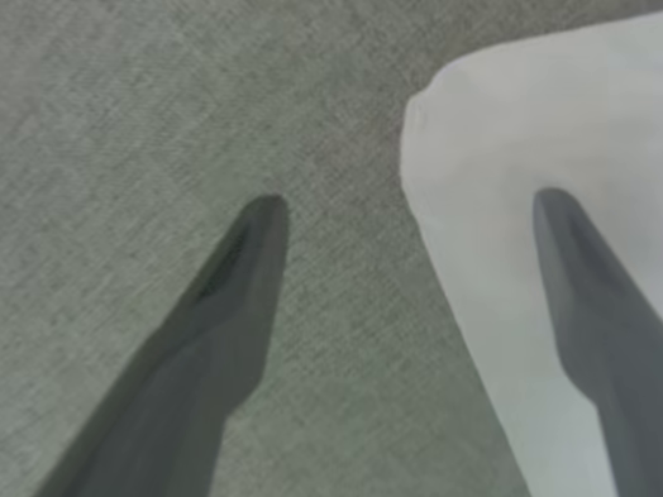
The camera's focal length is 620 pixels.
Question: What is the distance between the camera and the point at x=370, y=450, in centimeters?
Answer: 13.0 cm from the camera.

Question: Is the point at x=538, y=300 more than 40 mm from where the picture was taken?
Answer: Yes.

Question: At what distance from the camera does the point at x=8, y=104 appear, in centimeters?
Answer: Close to 12.6 cm.

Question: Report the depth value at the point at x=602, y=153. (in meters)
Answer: Roughly 0.099 m.

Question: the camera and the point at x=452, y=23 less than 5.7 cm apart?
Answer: No.

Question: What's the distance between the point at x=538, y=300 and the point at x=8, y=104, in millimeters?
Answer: Roughly 106 mm in a straight line.

